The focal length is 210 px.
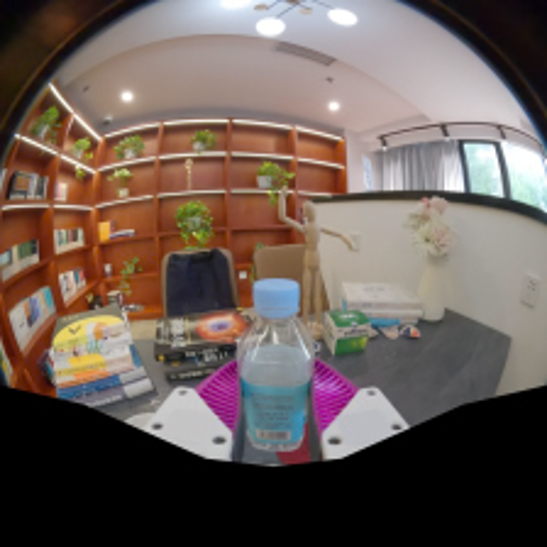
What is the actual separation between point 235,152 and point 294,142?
29.96 inches

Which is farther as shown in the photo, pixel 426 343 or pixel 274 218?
pixel 274 218

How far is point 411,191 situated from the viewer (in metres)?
0.676

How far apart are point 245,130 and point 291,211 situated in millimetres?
1226

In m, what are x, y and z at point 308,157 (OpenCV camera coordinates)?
(0.466, -1.572, 2.598)

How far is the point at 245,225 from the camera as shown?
2.498 metres

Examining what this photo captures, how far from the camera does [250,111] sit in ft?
6.675

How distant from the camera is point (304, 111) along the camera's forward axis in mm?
2077

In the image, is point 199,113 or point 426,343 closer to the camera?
point 426,343

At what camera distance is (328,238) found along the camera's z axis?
1310mm

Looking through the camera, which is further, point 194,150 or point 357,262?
point 194,150

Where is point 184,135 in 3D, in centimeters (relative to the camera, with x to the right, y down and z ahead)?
(-107.7, -162.9, 197.7)

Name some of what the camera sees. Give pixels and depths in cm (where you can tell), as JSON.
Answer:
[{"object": "water bottle", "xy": [277, 367]}, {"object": "white box", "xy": [379, 304], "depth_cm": 52.6}, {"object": "grey table", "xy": [452, 367]}]

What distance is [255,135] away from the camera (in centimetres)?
228.5

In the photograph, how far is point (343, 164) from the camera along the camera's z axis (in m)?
2.659

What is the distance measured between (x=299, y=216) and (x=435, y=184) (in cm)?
192.4

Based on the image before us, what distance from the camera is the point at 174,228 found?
7.273ft

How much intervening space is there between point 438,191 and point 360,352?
2.017 ft
